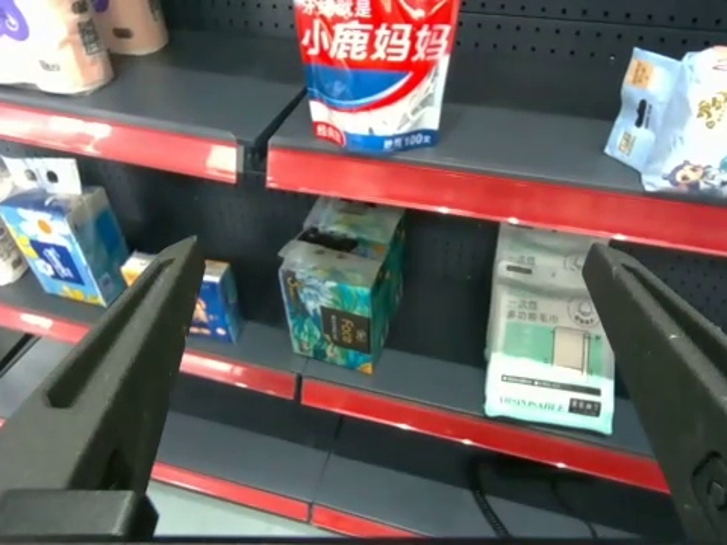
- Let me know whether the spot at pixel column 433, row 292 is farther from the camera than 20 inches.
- Yes
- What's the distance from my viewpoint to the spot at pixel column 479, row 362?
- ~30.7 inches
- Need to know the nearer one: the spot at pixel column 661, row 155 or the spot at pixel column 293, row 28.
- The spot at pixel column 661, row 155
